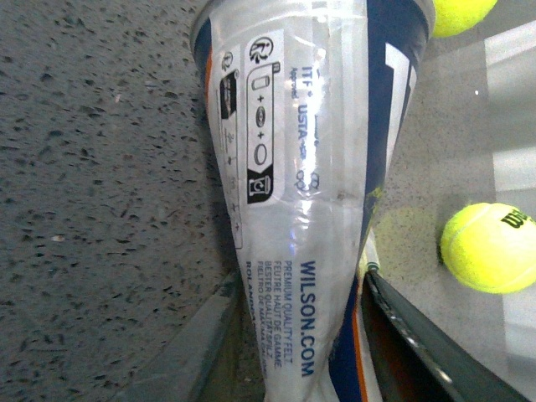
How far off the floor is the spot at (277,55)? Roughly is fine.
54 millimetres
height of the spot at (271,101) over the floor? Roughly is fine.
52 millimetres
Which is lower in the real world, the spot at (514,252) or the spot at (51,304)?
the spot at (51,304)
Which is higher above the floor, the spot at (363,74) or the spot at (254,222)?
the spot at (363,74)
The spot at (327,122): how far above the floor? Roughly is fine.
60 millimetres
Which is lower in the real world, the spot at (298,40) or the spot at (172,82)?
the spot at (172,82)
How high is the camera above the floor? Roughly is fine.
105 millimetres
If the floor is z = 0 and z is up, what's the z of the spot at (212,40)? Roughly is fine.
37 millimetres
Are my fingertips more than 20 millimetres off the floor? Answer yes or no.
yes
